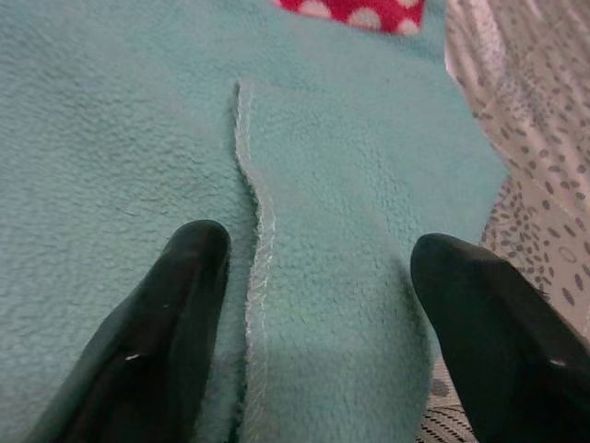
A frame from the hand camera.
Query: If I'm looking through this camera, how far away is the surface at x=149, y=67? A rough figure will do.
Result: Approx. 0.12 metres.
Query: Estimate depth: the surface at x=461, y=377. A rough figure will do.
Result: Approx. 0.08 metres.
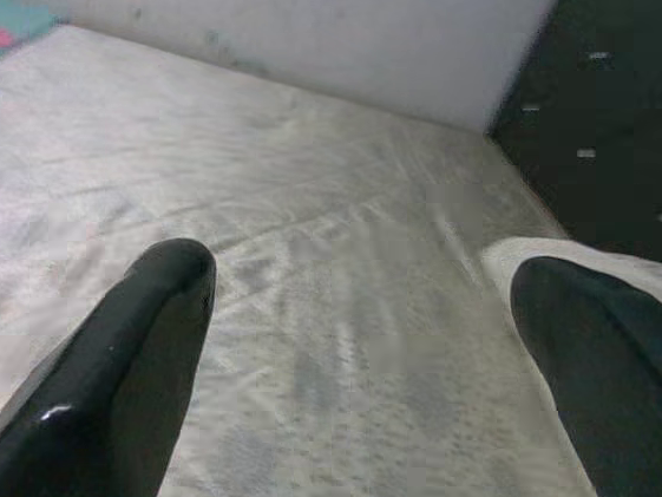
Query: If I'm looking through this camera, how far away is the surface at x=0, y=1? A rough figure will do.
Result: Approx. 1.14 metres.
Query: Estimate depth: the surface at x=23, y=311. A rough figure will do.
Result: Approx. 0.53 metres.
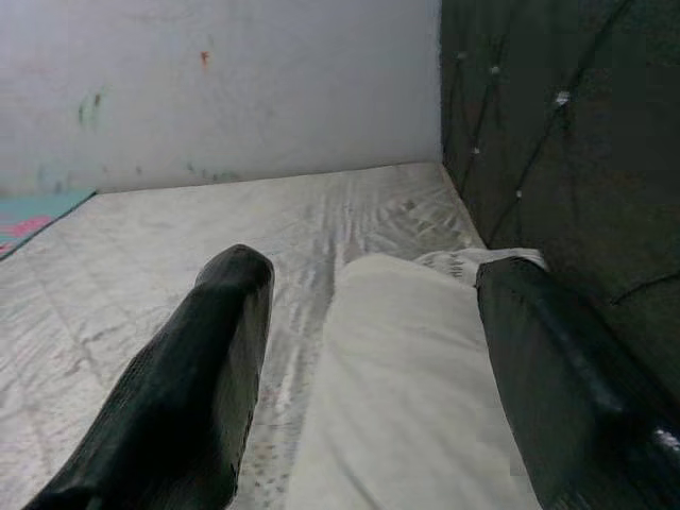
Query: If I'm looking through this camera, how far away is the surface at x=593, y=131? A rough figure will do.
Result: Approx. 0.46 metres.
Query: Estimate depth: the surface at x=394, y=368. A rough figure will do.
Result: Approx. 0.46 metres.
